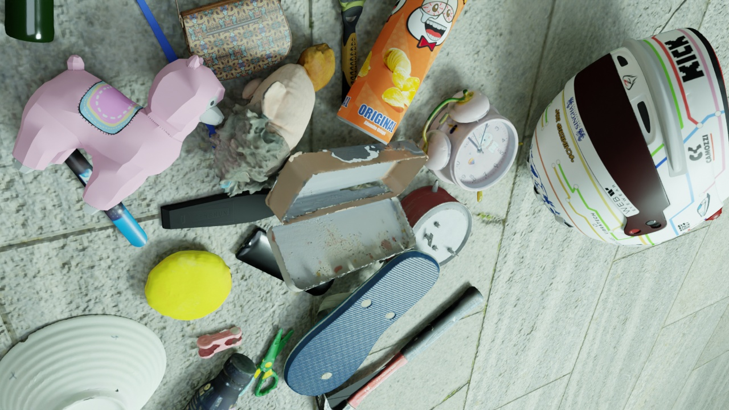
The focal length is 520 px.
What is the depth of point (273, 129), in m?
0.464
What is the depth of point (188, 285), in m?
0.564
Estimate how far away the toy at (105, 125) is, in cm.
43.6
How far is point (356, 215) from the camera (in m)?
0.521
